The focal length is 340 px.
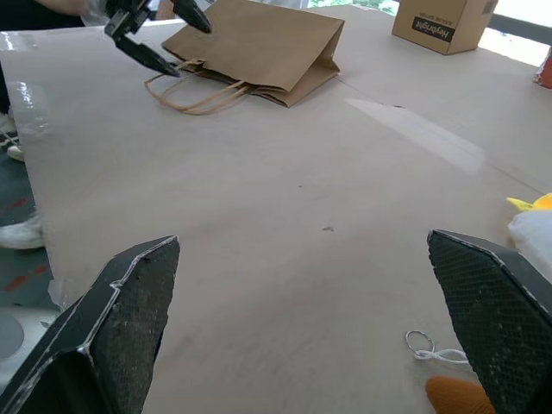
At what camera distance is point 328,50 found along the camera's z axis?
43.6 centimetres

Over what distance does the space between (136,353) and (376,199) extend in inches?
9.90

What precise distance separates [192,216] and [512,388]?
8.79 inches

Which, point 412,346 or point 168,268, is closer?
point 168,268

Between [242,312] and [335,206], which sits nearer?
[242,312]

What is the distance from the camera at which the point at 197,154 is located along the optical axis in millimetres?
320

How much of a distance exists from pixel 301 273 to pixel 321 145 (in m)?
0.165

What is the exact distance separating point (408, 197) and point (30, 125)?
37.5 cm

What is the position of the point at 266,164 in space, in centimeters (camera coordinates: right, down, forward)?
(-0.5, -4.0, 31.7)

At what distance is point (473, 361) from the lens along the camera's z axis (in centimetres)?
7.9

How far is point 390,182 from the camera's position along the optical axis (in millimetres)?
309

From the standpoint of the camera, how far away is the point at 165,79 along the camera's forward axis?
1.410ft

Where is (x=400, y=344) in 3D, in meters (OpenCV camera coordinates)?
(0.074, 0.078, 0.192)

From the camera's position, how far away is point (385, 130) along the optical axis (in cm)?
38.1

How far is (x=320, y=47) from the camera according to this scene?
0.414 metres

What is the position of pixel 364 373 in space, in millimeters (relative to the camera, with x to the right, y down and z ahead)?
(50, 89, 180)

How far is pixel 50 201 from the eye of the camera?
26.7 cm

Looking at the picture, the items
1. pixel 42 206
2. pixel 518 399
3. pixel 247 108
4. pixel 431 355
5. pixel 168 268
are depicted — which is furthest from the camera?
pixel 247 108

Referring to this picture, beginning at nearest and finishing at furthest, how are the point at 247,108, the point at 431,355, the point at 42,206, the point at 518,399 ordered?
the point at 518,399
the point at 431,355
the point at 42,206
the point at 247,108

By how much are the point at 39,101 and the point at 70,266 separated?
25.4cm

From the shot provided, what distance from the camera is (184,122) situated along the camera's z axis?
14.16 inches

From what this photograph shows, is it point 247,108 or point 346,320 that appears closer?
point 346,320

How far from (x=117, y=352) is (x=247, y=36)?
0.460 metres
